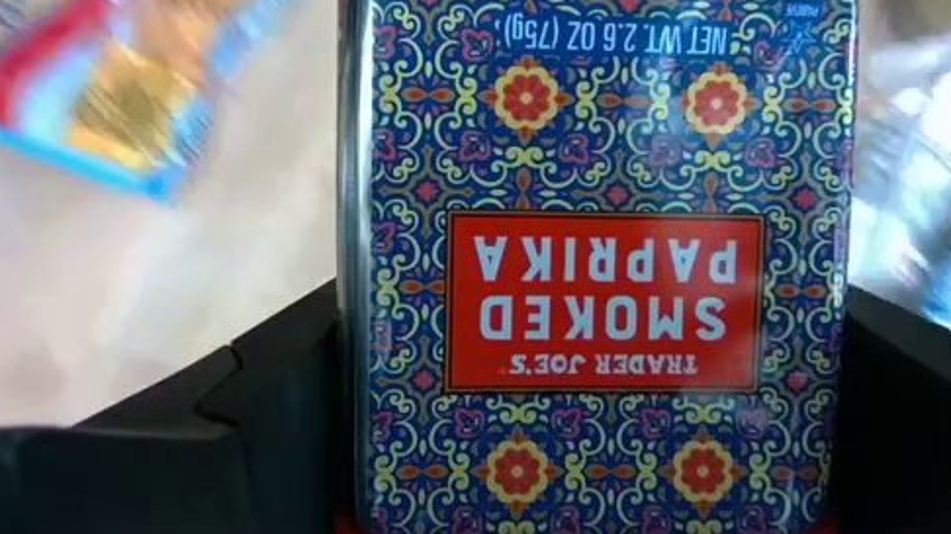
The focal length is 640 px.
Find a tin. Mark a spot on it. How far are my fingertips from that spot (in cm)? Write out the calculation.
Where the fingertips would meet: pixel (584, 295), depth ≈ 10.9 cm
Tin: pixel (597, 44), depth ≈ 7.1 cm
Ahead = object depth - fingertip depth = 7.1 - 10.9 = -3.8 cm
Right of the fingertips ≈ -0.2 cm
Down from the fingertips ≈ -3.4 cm
Total distance = √(ahead² + right² + down²) = √((-3.8)² + (-0.2)² + (-3.4)²) = 5.1 cm
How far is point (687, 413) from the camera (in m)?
0.074
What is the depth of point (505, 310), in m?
0.073
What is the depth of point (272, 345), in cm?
7.4
